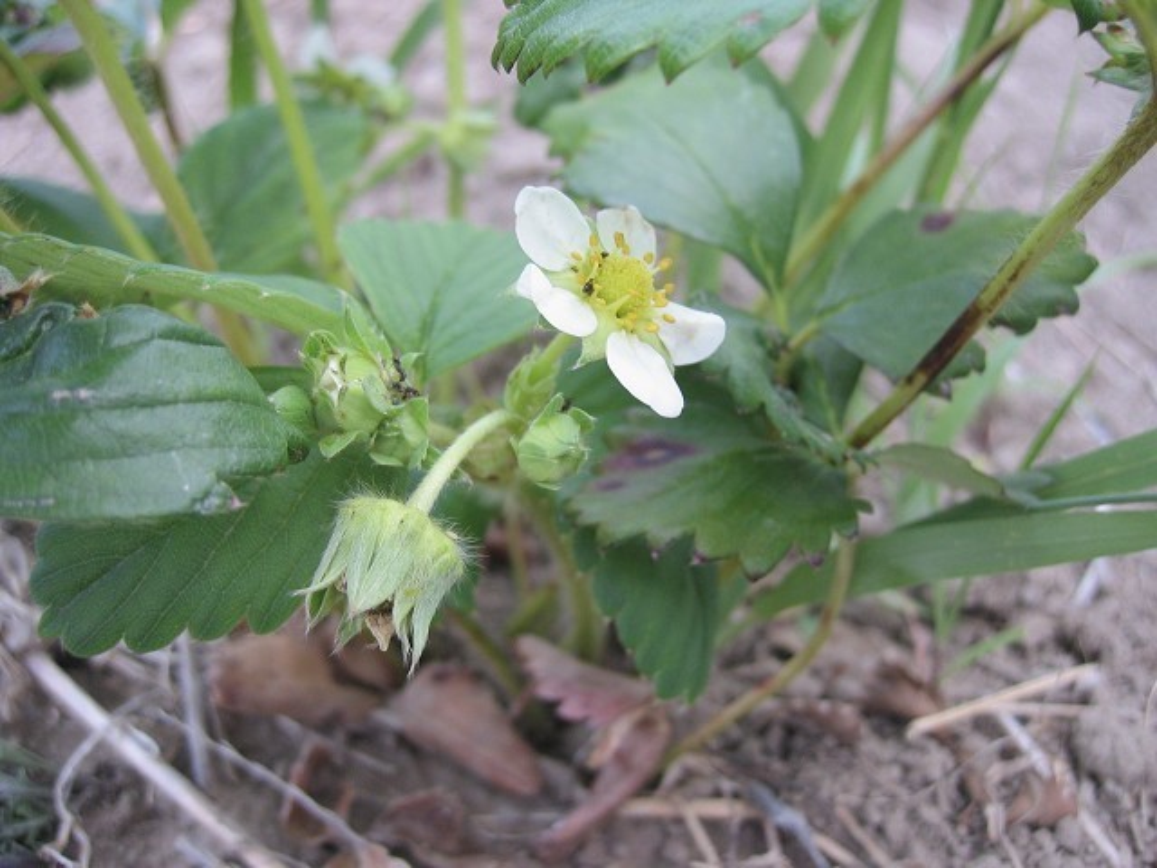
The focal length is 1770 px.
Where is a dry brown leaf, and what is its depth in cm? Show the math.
Pixel: (284, 682)
Endpoints: (212, 660), (376, 706)
Size in the image = √((376 - 212)² + (706 - 660)²) = 170 px
Real size ≈ 2.1 cm
Depth = focal length · real size / size in the image = 1770 · 2.1 / 170 = 21.9 cm
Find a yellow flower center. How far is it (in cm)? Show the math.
Pixel: (628, 290)
Endpoints: (592, 257), (673, 320)
Size in the image = √((673 - 592)² + (320 - 257)²) = 103 px
Real size ≈ 1.1 cm
Depth = focal length · real size / size in the image = 1770 · 1.1 / 103 = 18.9 cm
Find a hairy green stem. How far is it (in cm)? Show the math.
Pixel: (787, 668)
Endpoints: (667, 764), (854, 543)
Size in the image = √((854 - 667)² + (764 - 543)²) = 289 px
Real size ≈ 3.4 cm
Depth = focal length · real size / size in the image = 1770 · 3.4 / 289 = 20.8 cm
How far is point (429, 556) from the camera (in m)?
0.16
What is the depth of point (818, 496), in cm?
19.3
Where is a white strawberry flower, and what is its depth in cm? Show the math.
Pixel: (611, 293)
Endpoints: (521, 192), (682, 409)
Size in the image = √((682 - 521)² + (409 - 192)²) = 270 px
Real size ≈ 2.7 cm
Depth = focal length · real size / size in the image = 1770 · 2.7 / 270 = 17.7 cm
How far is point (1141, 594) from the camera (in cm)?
24.0
